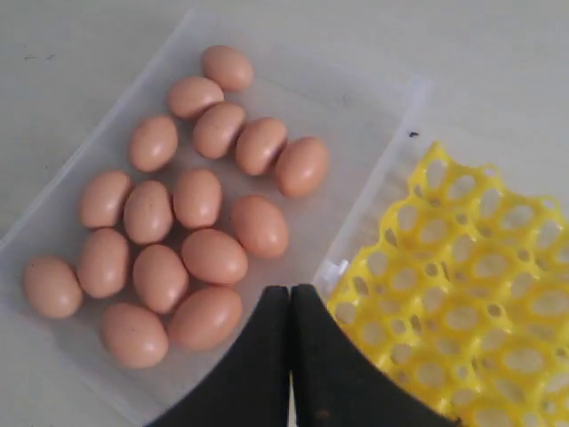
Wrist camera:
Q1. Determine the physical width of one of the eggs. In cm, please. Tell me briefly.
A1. My estimate is 4.2cm.

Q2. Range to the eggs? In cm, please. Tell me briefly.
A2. Maybe 34.8cm.

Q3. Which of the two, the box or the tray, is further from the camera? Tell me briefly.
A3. the box

